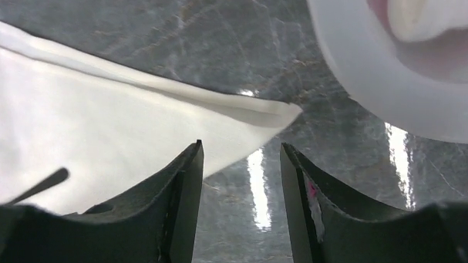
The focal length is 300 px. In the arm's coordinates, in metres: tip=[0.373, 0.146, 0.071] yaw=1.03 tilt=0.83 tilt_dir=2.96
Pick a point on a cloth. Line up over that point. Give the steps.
Cloth: pixel (79, 112)
Where the gripper would land: (271, 132)
Offset right in the image ≈ -0.167 m
Offset up in the image ≈ 0.007 m
Image right, in the arm's axes = (cos(yaw), sin(yaw)) = (cos(1.03), sin(1.03)) = (0.515, 0.857)
Image up, in the arm's axes = (-sin(yaw), cos(yaw)) = (-0.857, 0.515)
Move = offset right · image right + offset up · image up = -0.167 · (0.515, 0.857) + 0.007 · (-0.857, 0.515) = (-0.092, -0.140) m
New position = tip + move = (0.373, 0.146) + (-0.092, -0.140) = (0.281, 0.006) m
Distance to move = √((-0.092)² + (-0.140)²) = 0.168 m
Lined up already (within 0.02 m)? 0.168 ≥ 0.02, so no
